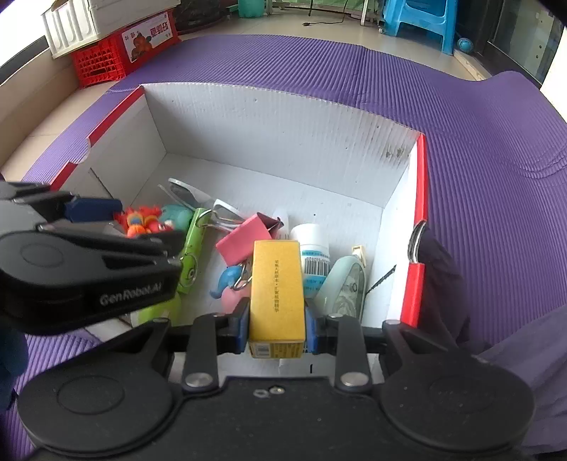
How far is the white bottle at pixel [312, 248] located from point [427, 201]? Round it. About 0.10m apart.
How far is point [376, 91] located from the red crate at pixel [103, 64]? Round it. About 0.76m apart.
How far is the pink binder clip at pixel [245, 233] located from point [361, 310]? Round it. About 0.11m apart.
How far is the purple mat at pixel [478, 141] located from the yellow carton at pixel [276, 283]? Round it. About 0.52m apart.
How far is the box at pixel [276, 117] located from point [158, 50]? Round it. About 0.79m apart.
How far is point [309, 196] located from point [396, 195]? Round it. About 0.09m apart.
